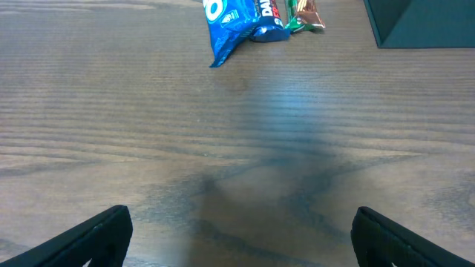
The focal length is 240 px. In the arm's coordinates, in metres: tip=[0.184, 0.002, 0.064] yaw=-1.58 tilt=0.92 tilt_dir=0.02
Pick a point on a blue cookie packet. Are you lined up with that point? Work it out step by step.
Blue cookie packet: at (231, 14)
Going straight down, the gripper lands at: (241, 233)
Gap right in the picture ≈ -0.009 m
Gap up in the picture ≈ 0.164 m
Picture right, in the arm's axes = (cos(yaw), sin(yaw)) = (cos(-1.58), sin(-1.58)) = (-0.009, -1.000)
Picture up, in the arm's axes = (-sin(yaw), cos(yaw)) = (1.000, -0.009)
Move = gap right × picture right + gap up × picture up = -0.009 × (-0.009, -1.000) + 0.164 × (1.000, -0.009) = (0.164, 0.008) m
Goal = tip + move = (0.184, 0.002) + (0.164, 0.008) = (0.348, 0.010) m
Distance to move = √(0.164² + 0.008²) = 0.164 m
Lined up (within 0.02 m)? 0.164 ≥ 0.02, so no
